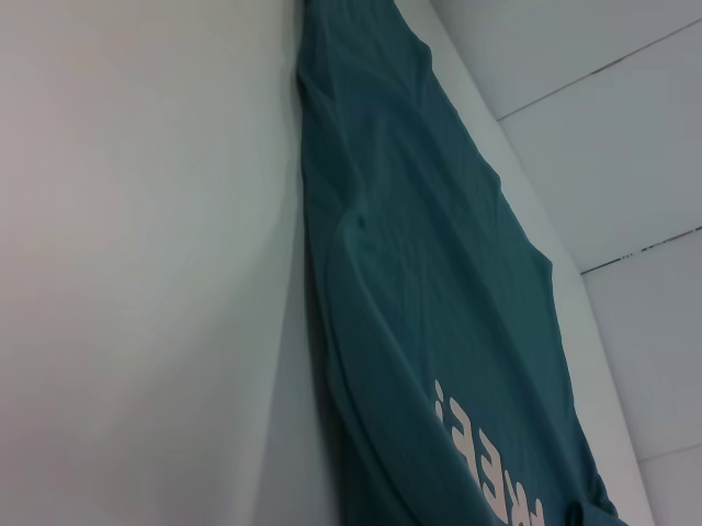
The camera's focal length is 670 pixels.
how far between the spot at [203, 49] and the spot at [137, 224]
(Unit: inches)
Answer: Best guess: 4.7 in.
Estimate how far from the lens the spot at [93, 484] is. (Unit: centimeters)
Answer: 16.8 cm, roughly.
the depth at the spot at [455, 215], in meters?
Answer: I'd estimate 0.572 m.
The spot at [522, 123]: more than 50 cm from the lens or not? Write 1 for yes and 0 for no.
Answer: 1
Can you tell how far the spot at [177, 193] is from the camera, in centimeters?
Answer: Looks like 24.4 cm.
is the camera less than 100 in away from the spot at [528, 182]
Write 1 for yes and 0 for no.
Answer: 1
